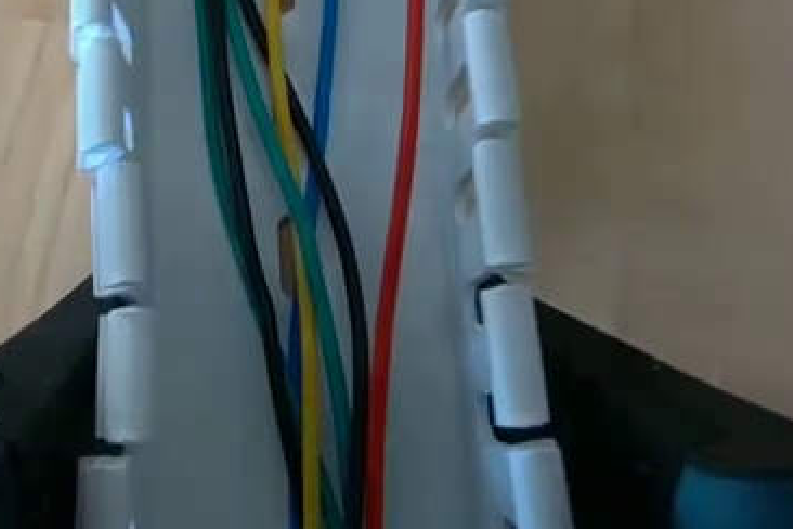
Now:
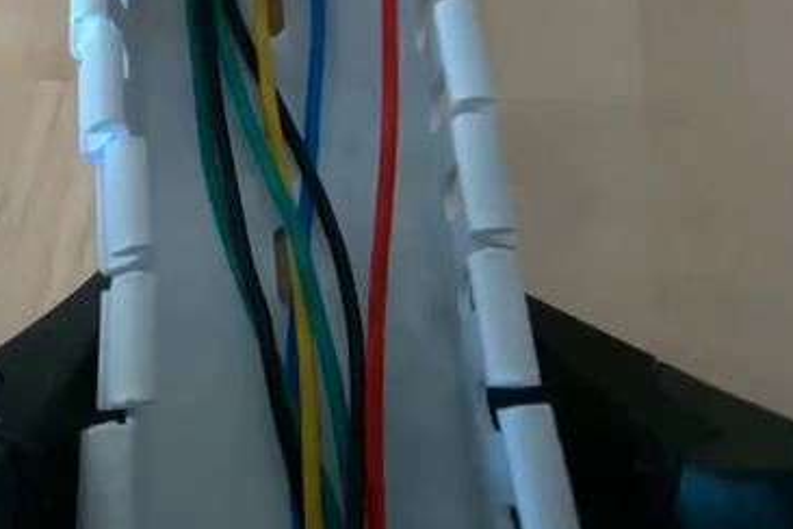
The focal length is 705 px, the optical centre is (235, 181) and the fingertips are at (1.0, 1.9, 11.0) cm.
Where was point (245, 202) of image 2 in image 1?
[252, 194]
